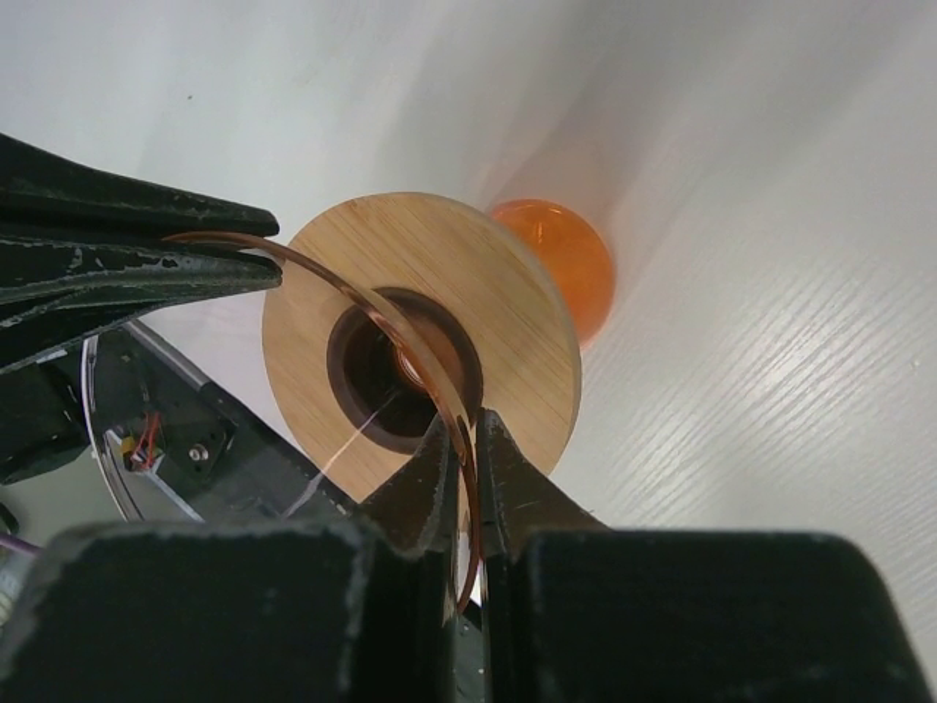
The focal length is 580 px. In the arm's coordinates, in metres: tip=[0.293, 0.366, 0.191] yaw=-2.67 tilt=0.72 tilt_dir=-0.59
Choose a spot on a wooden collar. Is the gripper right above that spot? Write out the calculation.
Wooden collar: pixel (505, 293)
Spot straight below the gripper: (514, 369)
Gap right in the picture ≈ -0.003 m
Gap up in the picture ≈ 0.025 m
Picture right, in the arm's axes = (cos(yaw), sin(yaw)) = (cos(-2.67), sin(-2.67)) = (-0.891, -0.454)
Picture up, in the arm's axes = (-sin(yaw), cos(yaw)) = (0.454, -0.891)
Move = gap right * picture right + gap up * picture up = -0.003 * (-0.891, -0.454) + 0.025 * (0.454, -0.891) = (0.014, -0.021) m
Target = tip + move = (0.293, 0.366) + (0.014, -0.021) = (0.307, 0.345) m
Length of the move = sqrt(0.014^2 + (-0.021)^2) = 0.025 m
Lined up (within 0.02 m)? 0.025 >= 0.02, so no
